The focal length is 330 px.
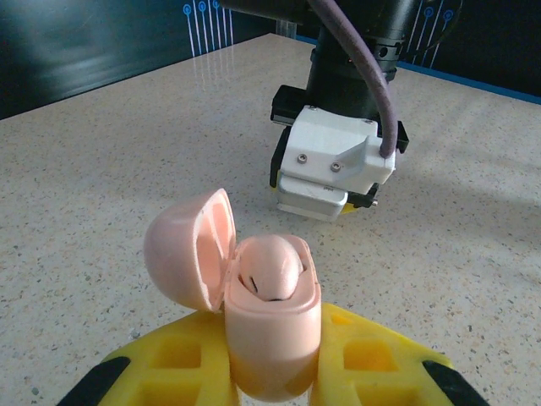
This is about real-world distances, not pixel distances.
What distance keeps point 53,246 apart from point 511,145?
1.810ft

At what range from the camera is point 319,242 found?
1.000ft

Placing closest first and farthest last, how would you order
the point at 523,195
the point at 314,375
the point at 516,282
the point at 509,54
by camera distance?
the point at 314,375
the point at 516,282
the point at 523,195
the point at 509,54

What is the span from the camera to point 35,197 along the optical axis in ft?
1.129

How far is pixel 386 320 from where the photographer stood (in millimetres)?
247

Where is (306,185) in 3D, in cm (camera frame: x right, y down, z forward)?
(2.1, -1.0, 19.3)

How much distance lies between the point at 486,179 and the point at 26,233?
19.27 inches

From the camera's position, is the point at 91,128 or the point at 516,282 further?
the point at 91,128

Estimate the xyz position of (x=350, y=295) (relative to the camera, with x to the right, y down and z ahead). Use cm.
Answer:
(6.4, 7.4, 26.3)

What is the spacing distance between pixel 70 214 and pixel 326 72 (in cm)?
27.8

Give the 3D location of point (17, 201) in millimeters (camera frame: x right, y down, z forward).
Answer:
(-263, -1, 338)

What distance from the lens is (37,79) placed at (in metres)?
0.480

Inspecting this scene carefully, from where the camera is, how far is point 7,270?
275mm

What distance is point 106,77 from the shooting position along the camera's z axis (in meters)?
0.556

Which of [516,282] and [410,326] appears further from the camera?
[516,282]

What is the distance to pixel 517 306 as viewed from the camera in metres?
0.257

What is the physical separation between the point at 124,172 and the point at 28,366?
215mm

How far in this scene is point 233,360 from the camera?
2.52 inches

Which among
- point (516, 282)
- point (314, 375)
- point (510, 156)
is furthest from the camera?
point (510, 156)

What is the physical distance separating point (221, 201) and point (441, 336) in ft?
0.739

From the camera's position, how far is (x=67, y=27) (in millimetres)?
481

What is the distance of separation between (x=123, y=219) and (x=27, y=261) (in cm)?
8.5

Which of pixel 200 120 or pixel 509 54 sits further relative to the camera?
pixel 509 54
